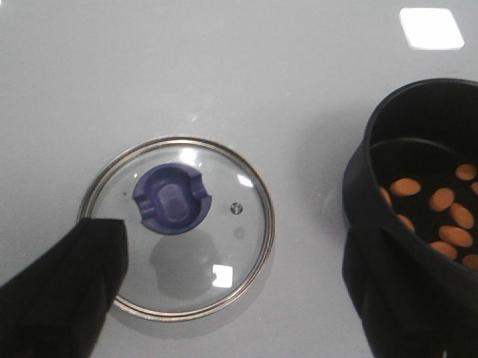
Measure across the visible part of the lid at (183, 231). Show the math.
Real size ≈ 16.9 cm
Opposite edges: (146, 143), (217, 309)
Size in the image = √((217 − 146)² + (309 − 143)²) = 181 px
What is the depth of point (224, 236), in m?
0.33
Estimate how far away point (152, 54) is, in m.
0.42
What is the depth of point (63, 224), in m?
0.33
